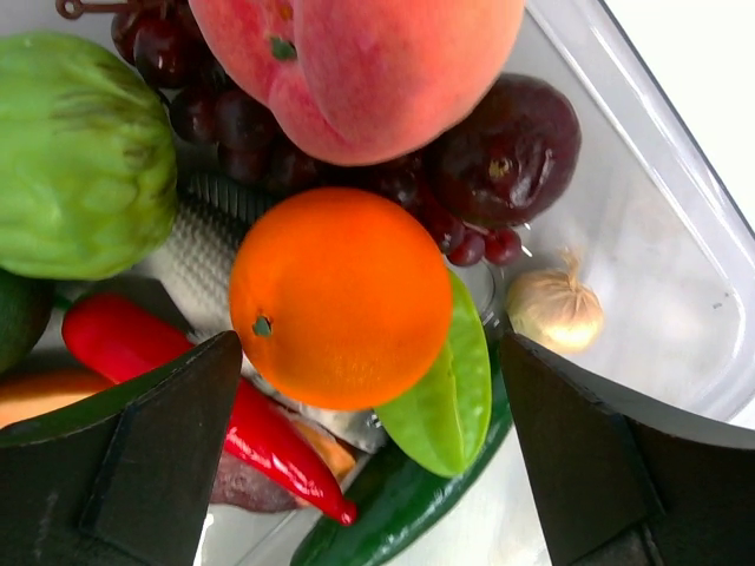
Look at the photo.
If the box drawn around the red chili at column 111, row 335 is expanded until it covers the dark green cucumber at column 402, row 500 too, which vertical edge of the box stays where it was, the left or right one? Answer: Left
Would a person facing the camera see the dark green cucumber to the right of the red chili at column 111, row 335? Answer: No
